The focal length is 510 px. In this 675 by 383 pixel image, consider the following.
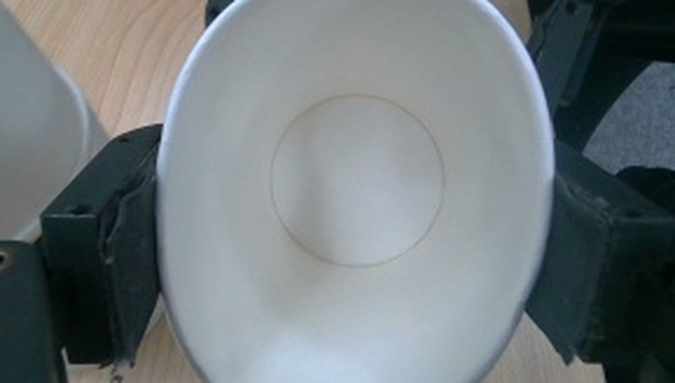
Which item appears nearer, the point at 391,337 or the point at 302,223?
the point at 391,337

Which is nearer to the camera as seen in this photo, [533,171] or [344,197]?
[533,171]

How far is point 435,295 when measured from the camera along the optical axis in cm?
10.3

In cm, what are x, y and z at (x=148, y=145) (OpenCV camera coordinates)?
(-3.3, -0.8, 8.6)

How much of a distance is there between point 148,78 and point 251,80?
0.197 metres

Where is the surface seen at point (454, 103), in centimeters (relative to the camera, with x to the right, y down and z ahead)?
(2.3, -1.8, 10.2)

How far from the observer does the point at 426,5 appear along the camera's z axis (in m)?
0.083

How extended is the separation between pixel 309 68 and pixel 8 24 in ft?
0.223

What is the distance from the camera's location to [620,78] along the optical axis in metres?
0.357

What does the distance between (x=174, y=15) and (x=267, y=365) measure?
25.9 cm

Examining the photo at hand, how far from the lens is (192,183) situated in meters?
0.092

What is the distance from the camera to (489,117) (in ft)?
0.311

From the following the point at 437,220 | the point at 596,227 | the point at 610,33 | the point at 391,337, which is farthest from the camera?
the point at 610,33

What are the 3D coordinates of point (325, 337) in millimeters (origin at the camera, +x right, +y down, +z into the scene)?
(-2, 28, 100)

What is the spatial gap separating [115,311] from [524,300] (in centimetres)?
6.2

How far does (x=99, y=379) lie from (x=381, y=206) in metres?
0.139

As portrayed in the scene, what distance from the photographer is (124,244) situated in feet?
0.242

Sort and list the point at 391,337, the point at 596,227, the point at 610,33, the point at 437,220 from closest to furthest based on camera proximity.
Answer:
the point at 596,227 < the point at 391,337 < the point at 437,220 < the point at 610,33

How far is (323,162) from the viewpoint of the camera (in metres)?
0.125

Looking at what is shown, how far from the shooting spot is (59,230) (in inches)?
2.63

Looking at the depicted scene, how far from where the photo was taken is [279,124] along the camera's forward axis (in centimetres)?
11.8

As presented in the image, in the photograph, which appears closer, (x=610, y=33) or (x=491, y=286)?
(x=491, y=286)

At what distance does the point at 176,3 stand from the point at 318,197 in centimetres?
22.7
